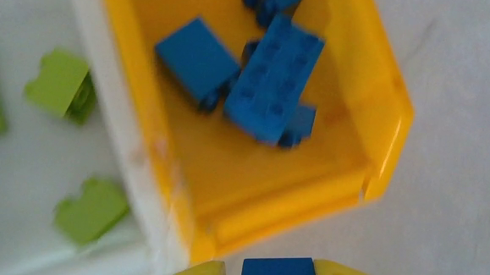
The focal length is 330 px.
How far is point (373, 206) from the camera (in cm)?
23.2
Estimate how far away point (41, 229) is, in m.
0.183
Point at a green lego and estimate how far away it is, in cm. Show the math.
Pixel: (85, 217)
Opposite edges: (79, 196), (108, 230)
Size in the image = √((108 - 79)² + (230 - 196)²) = 45 px
Real size ≈ 2.1 cm
Depth = focal length · real size / size in the image = 330 · 2.1 / 45 = 15.4 cm
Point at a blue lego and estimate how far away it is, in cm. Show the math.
Pixel: (192, 53)
Opposite edges: (177, 31), (224, 92)
Size in the image = √((224 - 177)² + (92 - 31)²) = 77 px
Real size ≈ 4.1 cm
Depth = focal length · real size / size in the image = 330 · 4.1 / 77 = 17.6 cm
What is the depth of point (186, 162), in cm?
20.2
